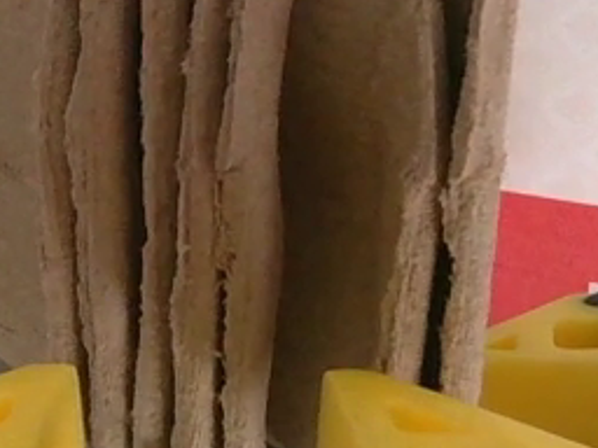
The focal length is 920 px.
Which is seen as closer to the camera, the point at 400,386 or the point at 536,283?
the point at 400,386

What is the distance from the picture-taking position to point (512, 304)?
0.312 meters

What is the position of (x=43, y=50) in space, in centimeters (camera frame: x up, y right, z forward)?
(1.9, -2.8, 9.6)

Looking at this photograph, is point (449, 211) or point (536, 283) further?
point (536, 283)

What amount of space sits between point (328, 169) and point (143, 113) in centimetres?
2.0

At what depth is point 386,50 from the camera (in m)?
0.088

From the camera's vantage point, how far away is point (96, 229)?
3.86 inches

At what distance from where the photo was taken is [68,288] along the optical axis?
0.340 feet

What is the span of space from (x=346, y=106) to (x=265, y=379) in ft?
0.100

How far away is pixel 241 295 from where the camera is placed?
0.311ft

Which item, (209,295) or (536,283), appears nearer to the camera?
(209,295)

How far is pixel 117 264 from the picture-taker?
0.100 meters

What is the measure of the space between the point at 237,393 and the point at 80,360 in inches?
0.79

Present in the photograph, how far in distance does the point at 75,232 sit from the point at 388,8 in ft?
0.140

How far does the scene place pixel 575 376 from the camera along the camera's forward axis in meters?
0.168

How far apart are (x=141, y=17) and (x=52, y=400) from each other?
3.9 centimetres

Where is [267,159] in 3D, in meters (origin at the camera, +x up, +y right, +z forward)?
(0.006, -0.003, 0.092)

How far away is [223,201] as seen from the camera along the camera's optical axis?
91 mm

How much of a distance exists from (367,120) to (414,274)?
16mm

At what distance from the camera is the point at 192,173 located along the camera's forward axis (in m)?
0.093

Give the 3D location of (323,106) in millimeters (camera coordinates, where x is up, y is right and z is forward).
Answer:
(12, 2, 93)
